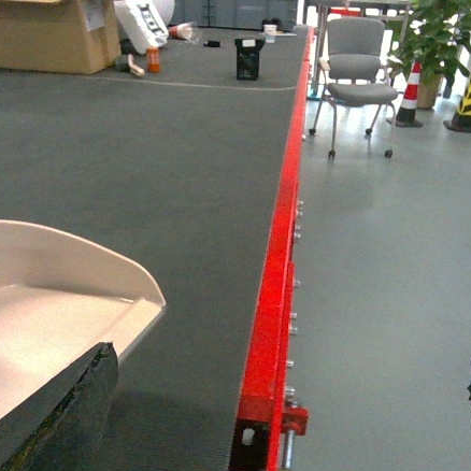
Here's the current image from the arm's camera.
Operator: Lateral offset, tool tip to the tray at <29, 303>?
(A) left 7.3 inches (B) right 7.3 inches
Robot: A
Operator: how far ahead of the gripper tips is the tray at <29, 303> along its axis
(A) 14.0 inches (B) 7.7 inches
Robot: B
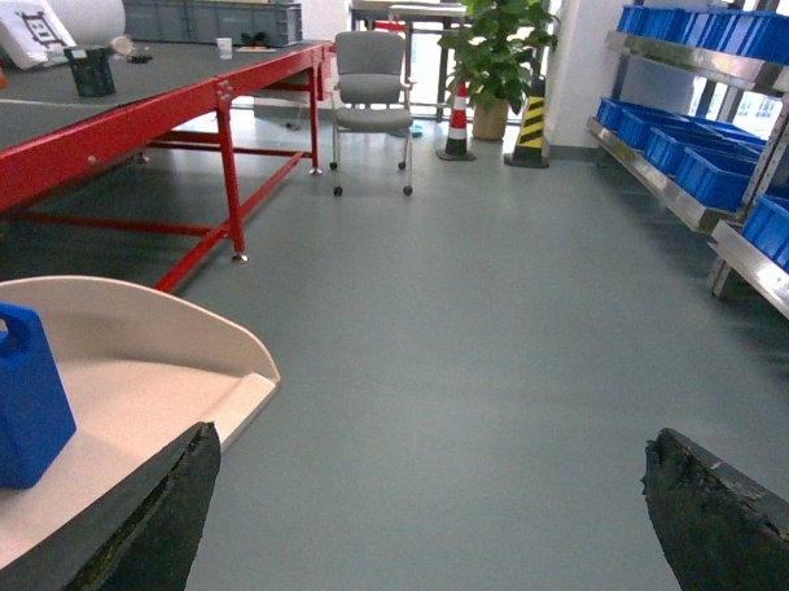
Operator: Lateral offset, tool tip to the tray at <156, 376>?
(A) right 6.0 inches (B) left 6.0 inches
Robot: B
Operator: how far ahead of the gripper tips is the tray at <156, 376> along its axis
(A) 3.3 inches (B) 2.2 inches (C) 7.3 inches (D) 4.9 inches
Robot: C
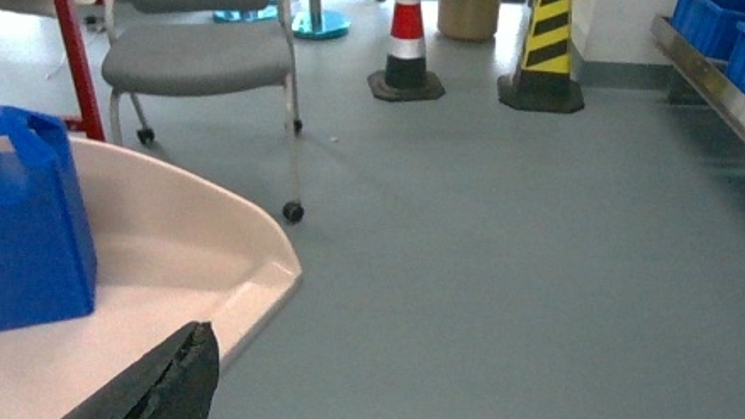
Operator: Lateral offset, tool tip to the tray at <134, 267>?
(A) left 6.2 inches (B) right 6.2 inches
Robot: A
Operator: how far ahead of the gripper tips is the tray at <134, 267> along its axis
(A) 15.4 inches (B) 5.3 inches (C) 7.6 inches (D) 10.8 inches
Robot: C
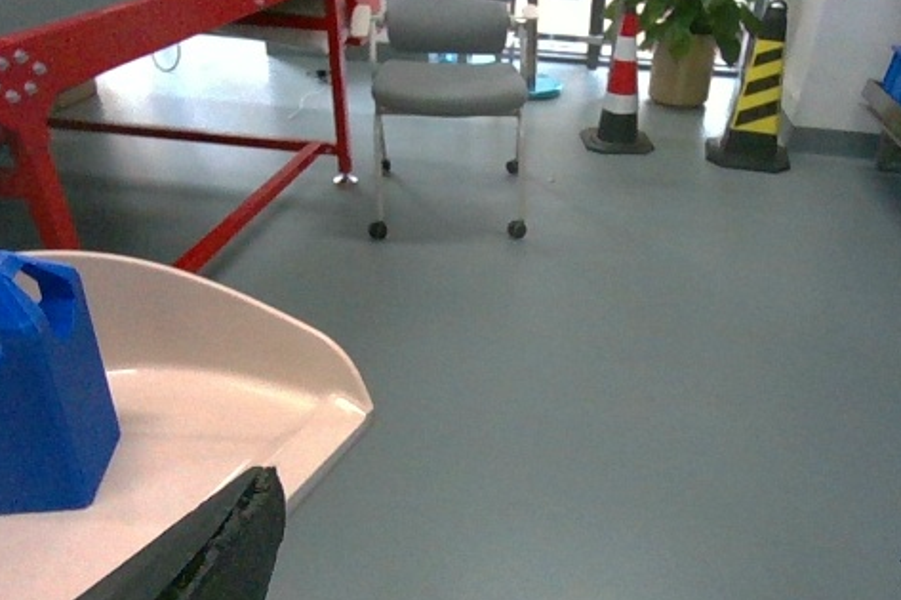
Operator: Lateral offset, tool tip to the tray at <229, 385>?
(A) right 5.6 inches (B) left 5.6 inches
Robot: B
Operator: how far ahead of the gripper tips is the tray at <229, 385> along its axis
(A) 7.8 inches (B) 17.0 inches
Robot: A
